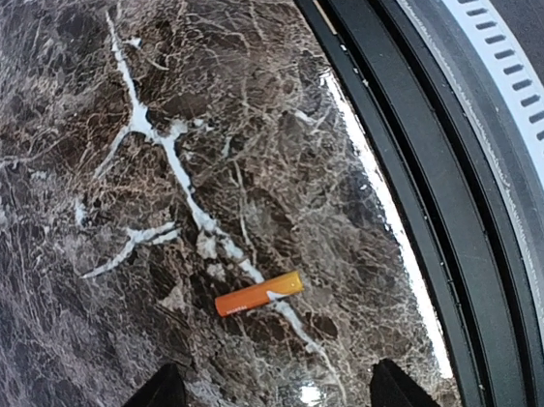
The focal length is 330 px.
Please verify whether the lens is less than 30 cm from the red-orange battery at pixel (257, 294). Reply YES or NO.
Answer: YES
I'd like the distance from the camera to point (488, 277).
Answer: Roughly 14.8 cm
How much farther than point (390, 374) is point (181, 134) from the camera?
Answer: Roughly 9.9 cm
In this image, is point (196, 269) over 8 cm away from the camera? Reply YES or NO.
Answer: YES
